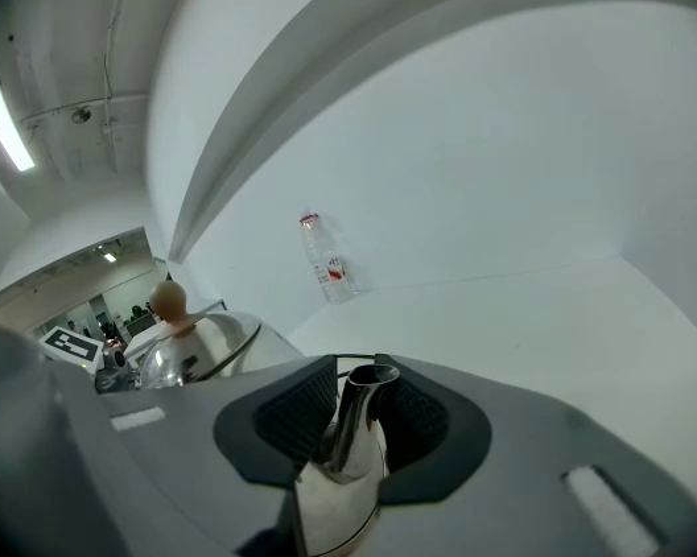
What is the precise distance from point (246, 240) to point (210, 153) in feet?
1.470

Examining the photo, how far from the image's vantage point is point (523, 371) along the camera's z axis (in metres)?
0.188

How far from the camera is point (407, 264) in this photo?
513mm

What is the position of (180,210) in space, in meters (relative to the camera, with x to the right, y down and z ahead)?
(-1.089, -0.410, 1.031)

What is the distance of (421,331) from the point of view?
353 millimetres

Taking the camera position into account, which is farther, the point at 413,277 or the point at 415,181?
the point at 413,277

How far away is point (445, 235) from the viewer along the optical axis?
1.387 feet

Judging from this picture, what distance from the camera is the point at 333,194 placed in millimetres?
549

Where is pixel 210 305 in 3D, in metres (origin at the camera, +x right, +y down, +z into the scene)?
(-1.282, 0.270, 1.673)

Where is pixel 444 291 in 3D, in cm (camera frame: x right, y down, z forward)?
(22.5, 3.2, 44.1)

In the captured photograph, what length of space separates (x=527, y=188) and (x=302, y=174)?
23.69 inches

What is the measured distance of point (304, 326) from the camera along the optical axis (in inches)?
22.04

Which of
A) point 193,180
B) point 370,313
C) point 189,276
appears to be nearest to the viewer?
point 370,313

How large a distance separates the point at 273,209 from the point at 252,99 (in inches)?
15.58

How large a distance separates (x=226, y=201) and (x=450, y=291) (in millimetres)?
1119

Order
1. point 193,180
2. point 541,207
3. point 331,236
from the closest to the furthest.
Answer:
1. point 541,207
2. point 331,236
3. point 193,180

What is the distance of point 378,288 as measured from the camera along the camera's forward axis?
1.982ft

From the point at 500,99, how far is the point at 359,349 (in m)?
0.566

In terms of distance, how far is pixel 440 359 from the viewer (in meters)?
0.278

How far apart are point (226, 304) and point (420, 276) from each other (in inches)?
68.94

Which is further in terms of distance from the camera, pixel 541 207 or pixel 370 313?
pixel 370 313

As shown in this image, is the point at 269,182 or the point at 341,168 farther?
the point at 269,182

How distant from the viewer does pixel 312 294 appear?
2.664 ft
